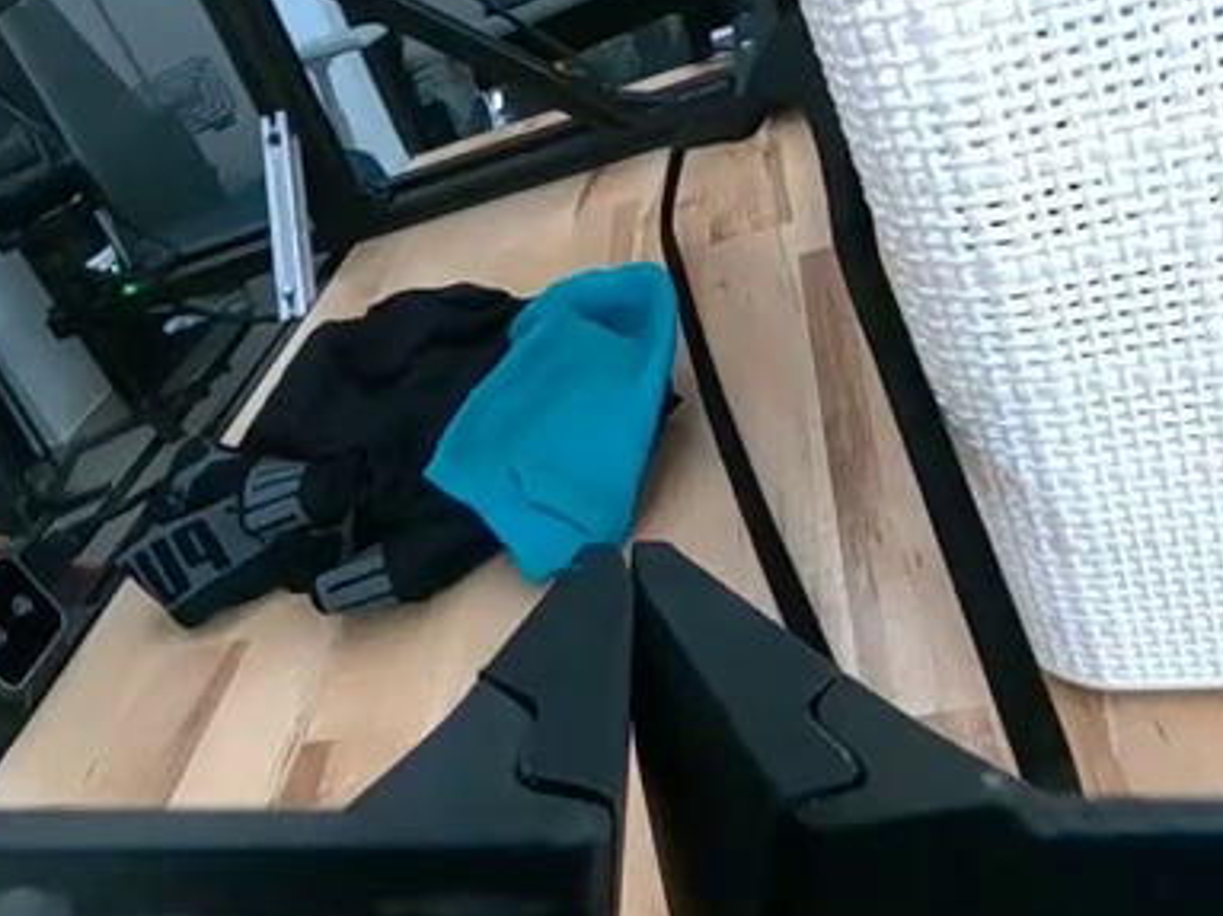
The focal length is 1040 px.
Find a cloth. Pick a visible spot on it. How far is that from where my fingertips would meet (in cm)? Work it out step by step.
Where the fingertips would meet: pixel (636, 581), depth ~ 10.9 cm
Cloth: pixel (544, 448), depth ~ 37.9 cm
Forward = object depth - fingertip depth = 37.9 - 10.9 = 27.0 cm
Right of the fingertips ~ -0.8 cm
Down from the fingertips ~ -0.3 cm
Straight-line distance = sqrt(forward**2 + right**2 + down**2) = sqrt(27.0**2 + (-0.8)**2 + (-0.3)**2) = 27.0 cm
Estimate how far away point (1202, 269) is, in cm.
17.1
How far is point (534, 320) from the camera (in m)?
0.40
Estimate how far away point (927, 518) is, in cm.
31.9
